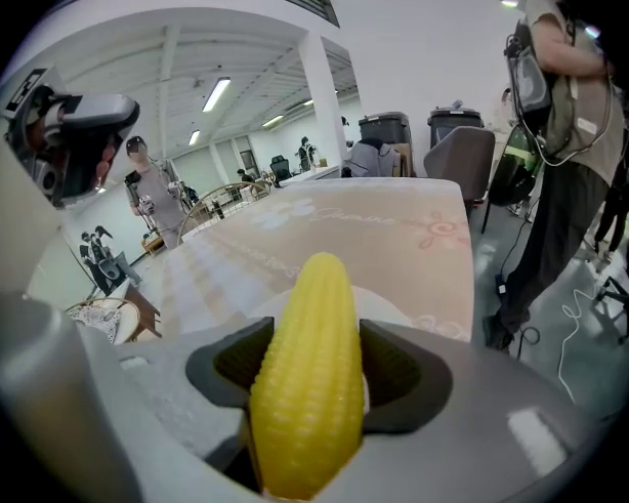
| farther target (pixel (322,100), pixel (444,294)) | pixel (322,100) |
| direct distance pixel (281,276)–pixel (254,237) | 0.15 m |
| pixel (260,164) / pixel (322,100) distance | 3.99 m |
| pixel (260,164) camera distance | 4.68 m |
| pixel (285,165) camera range | 3.68 m |
| camera distance pixel (325,125) minus pixel (281,276) | 1.42 m |
| true distance pixel (285,165) to pixel (444,294) | 4.35 m |
| camera depth of pixel (254,237) | 0.30 m |
